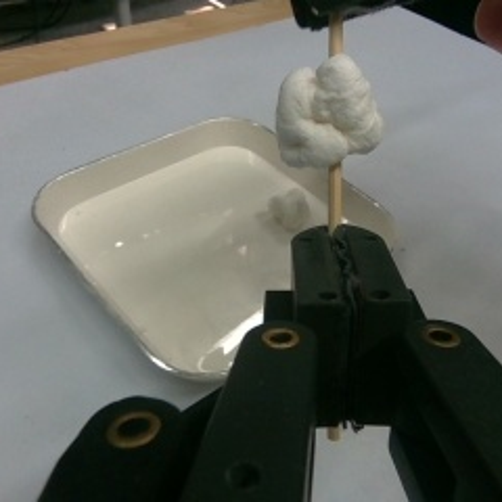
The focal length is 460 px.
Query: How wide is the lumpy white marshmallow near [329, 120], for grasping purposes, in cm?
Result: 2.8 cm
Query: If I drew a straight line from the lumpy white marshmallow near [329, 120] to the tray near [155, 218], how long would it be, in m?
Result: 0.156 m
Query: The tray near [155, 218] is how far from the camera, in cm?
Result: 25.3 cm
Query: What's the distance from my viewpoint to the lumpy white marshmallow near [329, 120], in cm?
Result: 12.4 cm
